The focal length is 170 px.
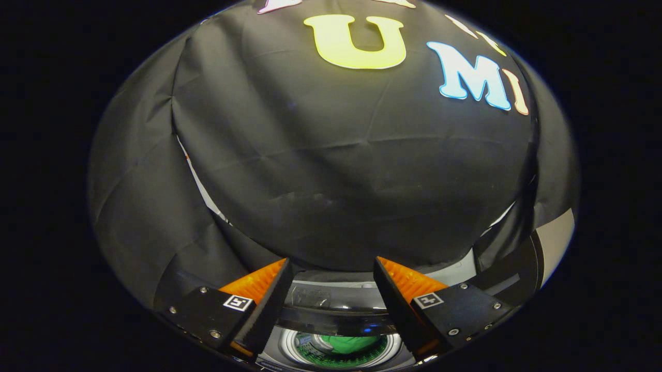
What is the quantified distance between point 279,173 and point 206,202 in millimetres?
310

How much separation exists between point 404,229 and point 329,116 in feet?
2.11

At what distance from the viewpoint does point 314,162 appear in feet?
1.77

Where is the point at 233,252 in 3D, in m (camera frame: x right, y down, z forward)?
(-0.430, 0.287, 0.576)

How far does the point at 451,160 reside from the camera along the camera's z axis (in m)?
0.53

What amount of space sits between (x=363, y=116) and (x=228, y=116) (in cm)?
41.5

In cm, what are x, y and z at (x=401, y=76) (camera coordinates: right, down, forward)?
(20.5, -41.8, 37.7)

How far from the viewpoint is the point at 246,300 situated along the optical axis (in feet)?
0.22

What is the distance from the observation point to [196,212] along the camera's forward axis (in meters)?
0.43

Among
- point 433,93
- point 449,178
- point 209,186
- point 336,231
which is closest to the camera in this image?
point 433,93

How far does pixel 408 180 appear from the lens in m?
0.59

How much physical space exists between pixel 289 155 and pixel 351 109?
253 millimetres

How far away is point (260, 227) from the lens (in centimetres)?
65.4

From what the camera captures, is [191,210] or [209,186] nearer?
[191,210]

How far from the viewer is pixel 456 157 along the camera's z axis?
20.49 inches

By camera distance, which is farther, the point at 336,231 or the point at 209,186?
the point at 336,231

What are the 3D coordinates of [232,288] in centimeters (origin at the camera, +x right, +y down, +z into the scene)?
(-7.1, 7.5, 8.2)

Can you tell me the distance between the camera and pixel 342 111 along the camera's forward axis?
0.45 meters

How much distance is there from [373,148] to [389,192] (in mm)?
211

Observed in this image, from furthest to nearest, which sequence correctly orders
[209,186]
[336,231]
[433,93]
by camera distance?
[336,231], [209,186], [433,93]

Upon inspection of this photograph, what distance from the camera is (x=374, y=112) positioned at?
1.483 feet

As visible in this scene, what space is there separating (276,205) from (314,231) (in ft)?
0.70

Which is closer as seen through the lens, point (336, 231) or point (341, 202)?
point (341, 202)
